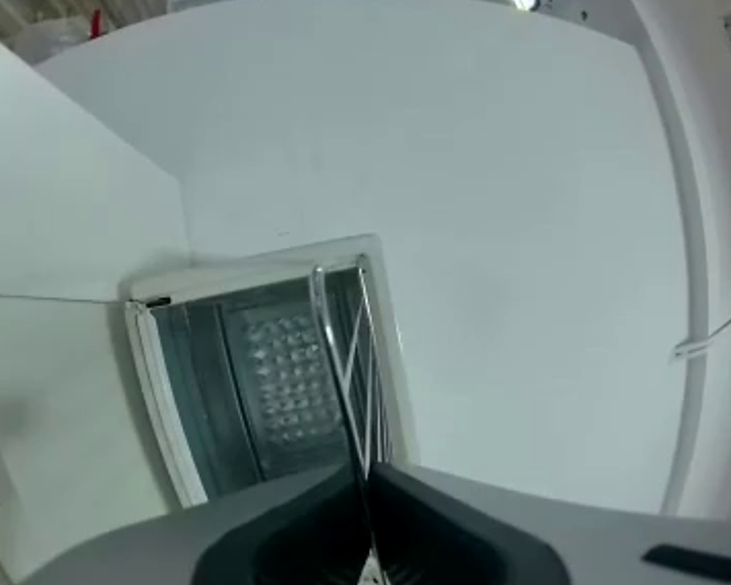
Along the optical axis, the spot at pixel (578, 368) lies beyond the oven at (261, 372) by 5.7 inches.
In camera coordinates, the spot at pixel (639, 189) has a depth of 26.5 inches.
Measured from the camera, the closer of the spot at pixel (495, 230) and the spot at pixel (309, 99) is the spot at pixel (309, 99).
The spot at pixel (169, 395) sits 10.3 inches from the camera.
